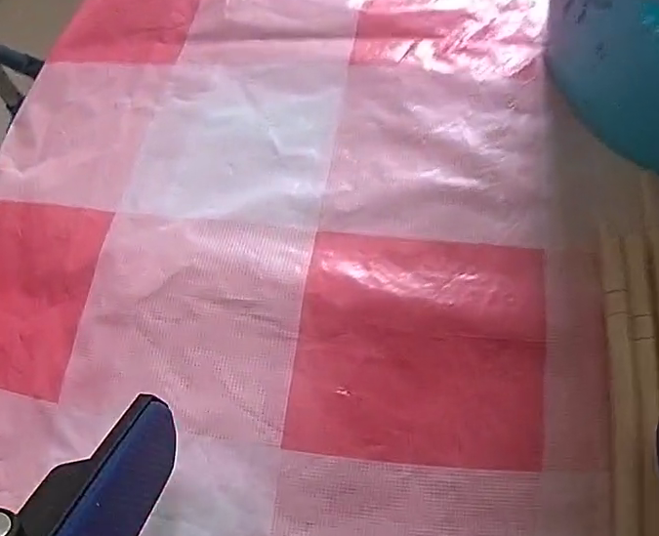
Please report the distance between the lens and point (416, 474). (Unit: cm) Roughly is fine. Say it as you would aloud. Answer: Twelve centimetres.
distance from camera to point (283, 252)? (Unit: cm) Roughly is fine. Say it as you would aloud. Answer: Fifteen centimetres.
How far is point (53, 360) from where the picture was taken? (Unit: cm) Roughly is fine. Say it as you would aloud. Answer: Fourteen centimetres.
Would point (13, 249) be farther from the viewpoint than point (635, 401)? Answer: Yes.
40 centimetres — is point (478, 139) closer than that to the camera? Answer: Yes.
